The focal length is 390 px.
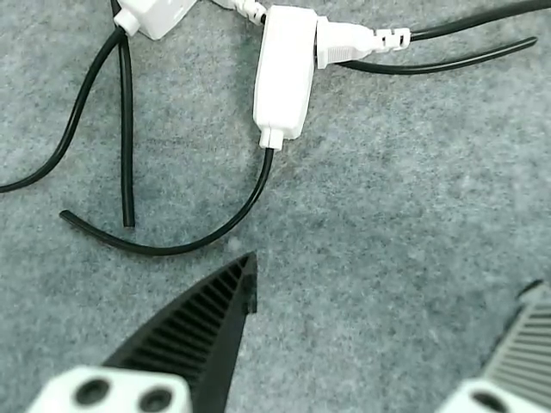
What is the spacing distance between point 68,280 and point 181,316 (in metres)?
0.103

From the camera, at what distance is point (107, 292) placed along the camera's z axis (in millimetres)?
172

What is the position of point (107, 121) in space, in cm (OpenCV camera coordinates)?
(-8.1, -4.2, 19.0)

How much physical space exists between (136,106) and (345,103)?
0.100 meters

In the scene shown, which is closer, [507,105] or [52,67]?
[507,105]

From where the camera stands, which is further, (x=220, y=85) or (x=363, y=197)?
(x=220, y=85)

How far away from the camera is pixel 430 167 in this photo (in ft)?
0.542

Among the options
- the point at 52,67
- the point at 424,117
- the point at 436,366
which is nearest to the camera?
the point at 436,366

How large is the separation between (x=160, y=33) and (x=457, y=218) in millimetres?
161

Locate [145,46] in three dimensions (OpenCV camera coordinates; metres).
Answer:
(-0.064, -0.081, 0.197)

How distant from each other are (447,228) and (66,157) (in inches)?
6.95

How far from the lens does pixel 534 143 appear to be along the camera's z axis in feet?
0.533

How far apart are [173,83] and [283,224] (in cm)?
9.0

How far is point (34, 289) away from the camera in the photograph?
17.6 cm

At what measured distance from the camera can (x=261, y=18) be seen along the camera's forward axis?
17.9 cm

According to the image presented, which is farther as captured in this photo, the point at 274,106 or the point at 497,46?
the point at 497,46

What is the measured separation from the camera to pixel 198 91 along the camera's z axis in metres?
0.188

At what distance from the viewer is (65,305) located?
173 mm

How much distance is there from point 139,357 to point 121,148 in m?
0.121

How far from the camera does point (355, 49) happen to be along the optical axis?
0.159 m

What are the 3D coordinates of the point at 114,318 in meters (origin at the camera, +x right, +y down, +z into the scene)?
(-0.069, 0.048, 0.169)

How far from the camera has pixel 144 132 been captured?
0.187 meters

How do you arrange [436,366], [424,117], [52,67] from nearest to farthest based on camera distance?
[436,366] → [424,117] → [52,67]
